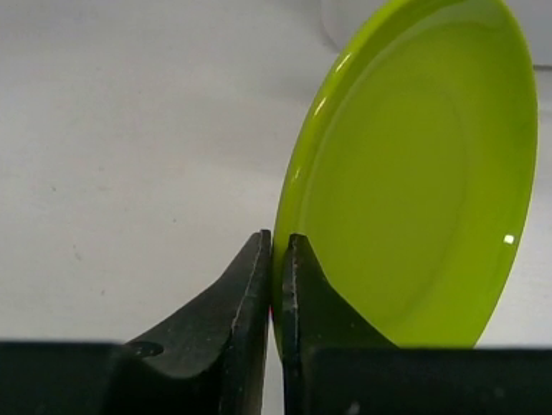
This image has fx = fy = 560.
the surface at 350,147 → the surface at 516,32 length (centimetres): 8
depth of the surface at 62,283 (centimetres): 42
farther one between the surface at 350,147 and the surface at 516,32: surface at 516,32
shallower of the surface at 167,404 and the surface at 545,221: surface at 167,404
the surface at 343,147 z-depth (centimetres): 16
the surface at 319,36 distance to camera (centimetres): 46
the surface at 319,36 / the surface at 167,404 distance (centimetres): 45
